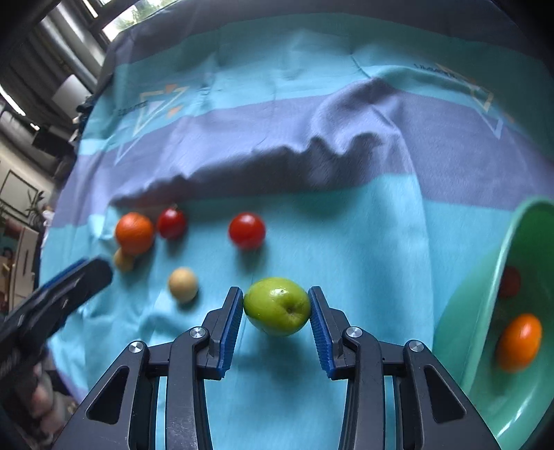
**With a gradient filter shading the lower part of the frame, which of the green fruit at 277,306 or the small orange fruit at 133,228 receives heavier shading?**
the green fruit

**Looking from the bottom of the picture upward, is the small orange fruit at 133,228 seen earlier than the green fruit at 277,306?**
no

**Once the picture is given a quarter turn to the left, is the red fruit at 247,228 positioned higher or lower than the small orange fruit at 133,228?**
higher

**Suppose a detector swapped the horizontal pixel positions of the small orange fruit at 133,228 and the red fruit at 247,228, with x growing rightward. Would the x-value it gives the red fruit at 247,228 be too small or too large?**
too small

